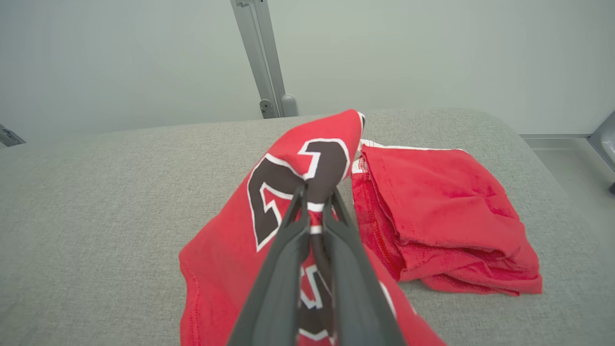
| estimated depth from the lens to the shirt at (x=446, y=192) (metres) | 0.23 |
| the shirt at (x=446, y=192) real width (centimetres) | 15 |
